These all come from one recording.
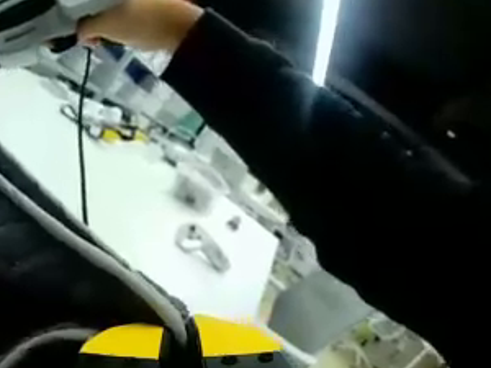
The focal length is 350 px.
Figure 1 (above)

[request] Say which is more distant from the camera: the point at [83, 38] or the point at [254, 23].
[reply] Looks like the point at [254, 23].
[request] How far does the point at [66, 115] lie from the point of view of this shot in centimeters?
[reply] 95 centimetres, roughly.
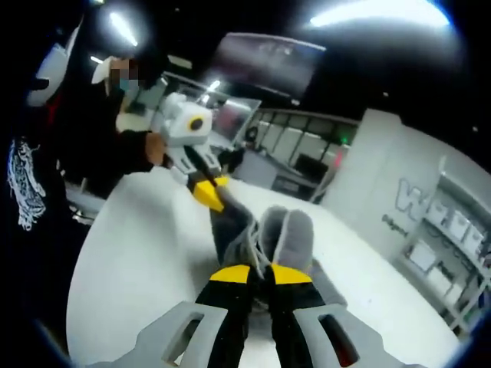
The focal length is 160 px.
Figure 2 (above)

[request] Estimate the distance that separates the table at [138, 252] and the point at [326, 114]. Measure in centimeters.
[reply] Close to 456 centimetres.
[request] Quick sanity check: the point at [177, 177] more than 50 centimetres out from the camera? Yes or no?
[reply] no
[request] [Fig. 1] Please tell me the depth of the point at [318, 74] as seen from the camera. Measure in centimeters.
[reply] The camera is 470 centimetres from the point at [318, 74].
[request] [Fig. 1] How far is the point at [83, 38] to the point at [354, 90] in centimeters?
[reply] Straight line: 504 centimetres.
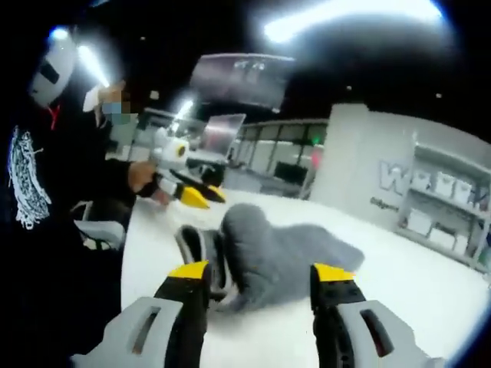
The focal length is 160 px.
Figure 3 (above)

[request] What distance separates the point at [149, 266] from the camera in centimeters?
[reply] That's 15 centimetres.
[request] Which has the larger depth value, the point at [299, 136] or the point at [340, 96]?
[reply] The point at [299, 136] is the farther one.
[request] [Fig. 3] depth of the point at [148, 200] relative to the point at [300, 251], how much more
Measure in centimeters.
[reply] Depth difference is 10 centimetres.
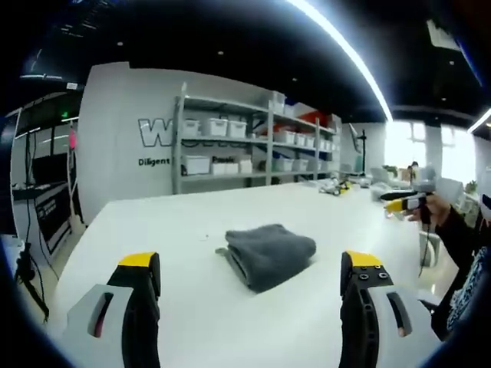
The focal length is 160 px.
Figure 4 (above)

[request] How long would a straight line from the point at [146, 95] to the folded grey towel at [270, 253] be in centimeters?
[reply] Estimated: 284 centimetres.
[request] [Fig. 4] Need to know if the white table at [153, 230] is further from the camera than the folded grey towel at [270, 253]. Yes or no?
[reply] yes
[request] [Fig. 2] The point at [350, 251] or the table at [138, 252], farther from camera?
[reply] The point at [350, 251], I'd say.
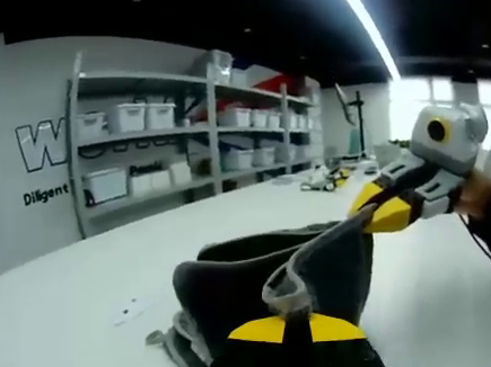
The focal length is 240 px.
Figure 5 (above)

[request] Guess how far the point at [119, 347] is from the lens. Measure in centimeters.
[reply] That's 24 centimetres.
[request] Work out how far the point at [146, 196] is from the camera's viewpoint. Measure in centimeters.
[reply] That's 213 centimetres.
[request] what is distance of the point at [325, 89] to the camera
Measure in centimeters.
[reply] About 563 centimetres from the camera.
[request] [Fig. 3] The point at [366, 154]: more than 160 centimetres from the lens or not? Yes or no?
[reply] yes
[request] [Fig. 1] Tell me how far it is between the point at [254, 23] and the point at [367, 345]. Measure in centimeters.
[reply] Around 473 centimetres.
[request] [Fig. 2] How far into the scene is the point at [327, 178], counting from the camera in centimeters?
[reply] That's 263 centimetres.
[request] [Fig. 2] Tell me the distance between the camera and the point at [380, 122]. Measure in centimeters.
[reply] The camera is 201 centimetres from the point at [380, 122].
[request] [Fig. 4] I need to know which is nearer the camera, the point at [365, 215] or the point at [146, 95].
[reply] The closer one is the point at [365, 215].
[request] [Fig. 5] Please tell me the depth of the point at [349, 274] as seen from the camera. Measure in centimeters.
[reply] The camera is 16 centimetres from the point at [349, 274].
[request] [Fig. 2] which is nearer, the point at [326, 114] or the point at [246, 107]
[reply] the point at [246, 107]
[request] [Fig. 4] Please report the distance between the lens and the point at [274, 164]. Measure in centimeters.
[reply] It's 341 centimetres away.
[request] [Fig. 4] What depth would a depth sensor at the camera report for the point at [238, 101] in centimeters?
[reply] Its depth is about 295 centimetres.
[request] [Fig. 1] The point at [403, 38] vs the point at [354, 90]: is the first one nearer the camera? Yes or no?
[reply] yes
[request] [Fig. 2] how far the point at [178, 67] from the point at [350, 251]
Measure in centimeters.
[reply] ~571 centimetres
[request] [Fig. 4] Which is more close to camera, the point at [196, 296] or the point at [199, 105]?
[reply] The point at [196, 296], I think.
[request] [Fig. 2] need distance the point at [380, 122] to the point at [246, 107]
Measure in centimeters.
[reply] I'd say 269 centimetres.
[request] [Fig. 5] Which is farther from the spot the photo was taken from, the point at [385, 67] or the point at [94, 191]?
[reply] That would be the point at [385, 67].
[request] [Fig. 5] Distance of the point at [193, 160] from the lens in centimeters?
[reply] About 316 centimetres from the camera.
